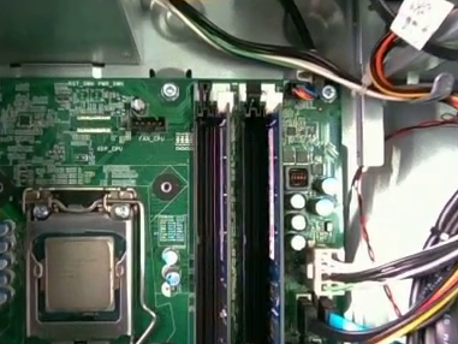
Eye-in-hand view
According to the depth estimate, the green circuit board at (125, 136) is 21.5 centimetres from the camera.
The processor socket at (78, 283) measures 3.0 centimetres across.
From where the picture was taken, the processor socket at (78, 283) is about 20.5 centimetres away.
